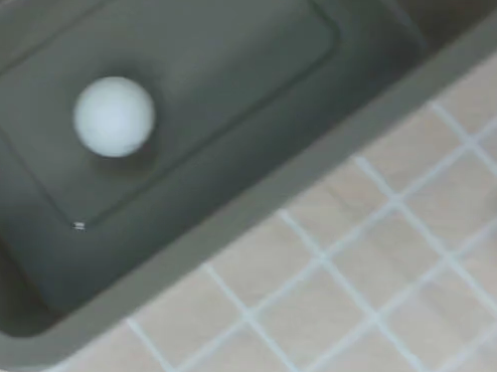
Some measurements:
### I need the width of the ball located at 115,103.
4.0 centimetres.

